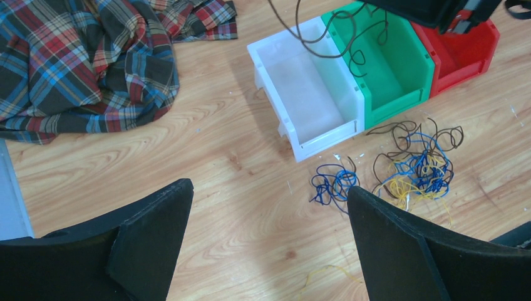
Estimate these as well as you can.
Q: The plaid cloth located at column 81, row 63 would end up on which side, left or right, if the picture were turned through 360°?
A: Left.
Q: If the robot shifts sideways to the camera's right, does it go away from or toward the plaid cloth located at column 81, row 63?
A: Away from.
